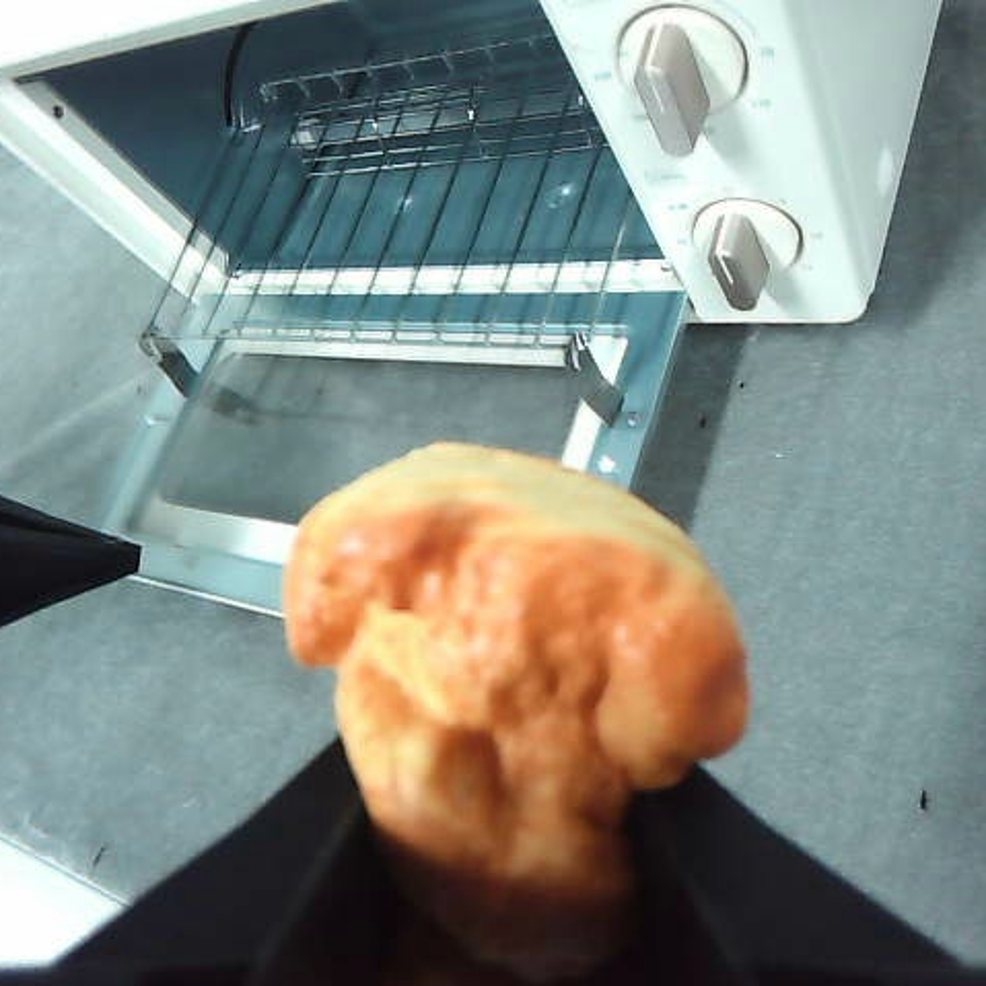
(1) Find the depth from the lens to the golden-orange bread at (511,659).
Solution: The z-distance from the camera to the golden-orange bread at (511,659) is 3.2 inches.
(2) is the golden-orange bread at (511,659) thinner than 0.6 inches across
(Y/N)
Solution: N.
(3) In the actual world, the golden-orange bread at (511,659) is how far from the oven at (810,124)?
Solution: The real-world distance between the golden-orange bread at (511,659) and the oven at (810,124) is approximately 9.3 inches.
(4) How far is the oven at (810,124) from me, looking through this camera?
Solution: The estimated depth of the oven at (810,124) from the camera is 10.4 inches.
